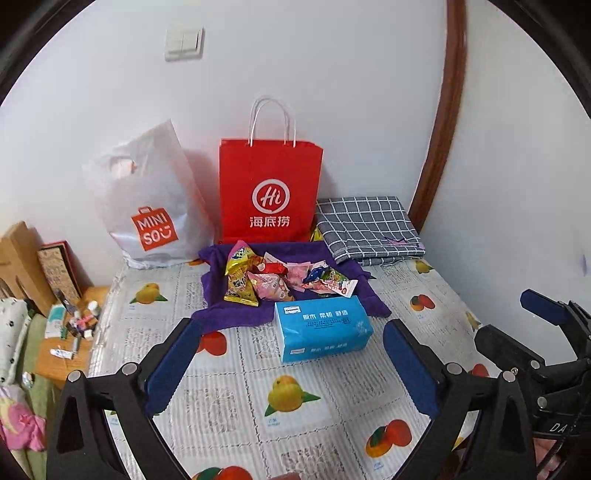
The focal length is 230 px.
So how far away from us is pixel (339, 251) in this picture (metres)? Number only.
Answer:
0.542
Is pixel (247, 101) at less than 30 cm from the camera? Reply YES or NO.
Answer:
NO
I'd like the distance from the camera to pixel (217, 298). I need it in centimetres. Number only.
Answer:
41.5
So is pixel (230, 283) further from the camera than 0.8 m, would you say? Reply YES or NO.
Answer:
NO
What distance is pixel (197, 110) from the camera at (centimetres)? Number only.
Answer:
41.8
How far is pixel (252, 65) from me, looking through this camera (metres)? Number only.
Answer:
0.381
